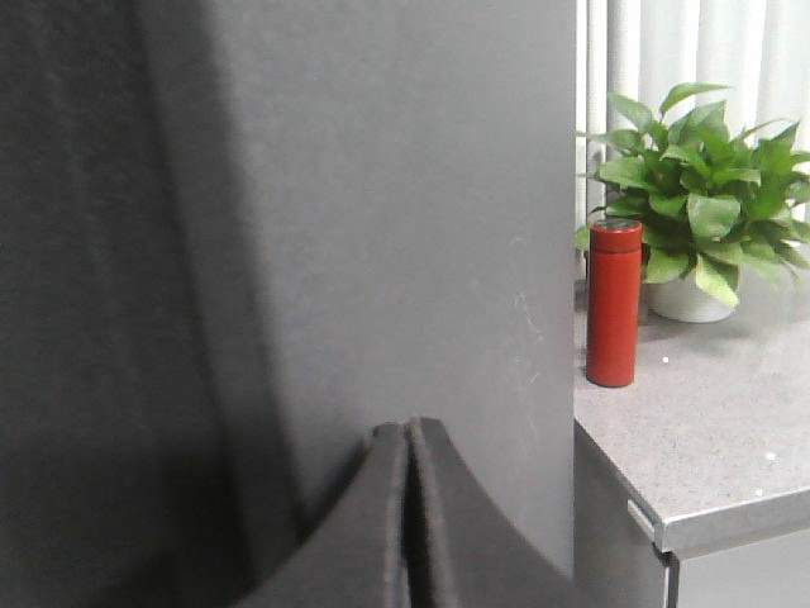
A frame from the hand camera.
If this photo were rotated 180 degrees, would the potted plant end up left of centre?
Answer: yes
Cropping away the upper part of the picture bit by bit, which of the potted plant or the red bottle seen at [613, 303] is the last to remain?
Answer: the red bottle
